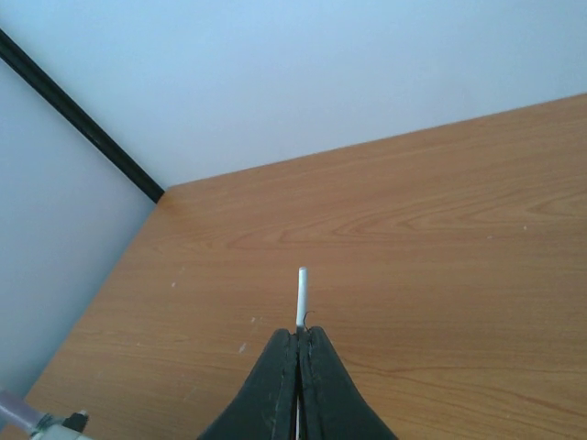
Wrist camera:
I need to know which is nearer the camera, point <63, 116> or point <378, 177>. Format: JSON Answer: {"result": "point <378, 177>"}
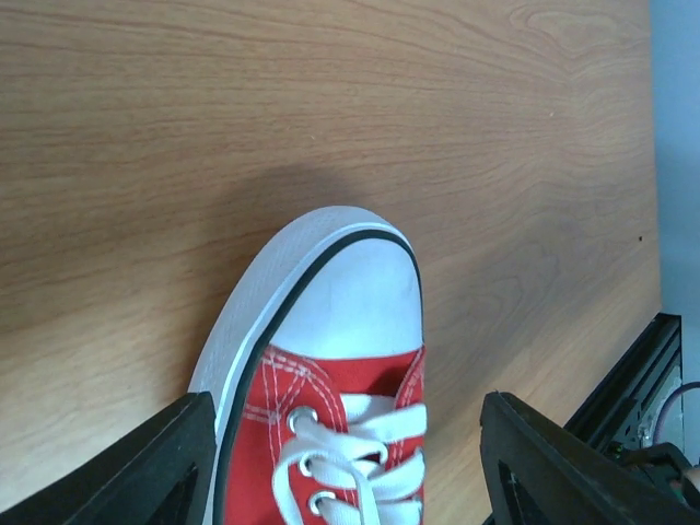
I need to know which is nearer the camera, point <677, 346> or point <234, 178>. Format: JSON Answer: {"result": "point <234, 178>"}
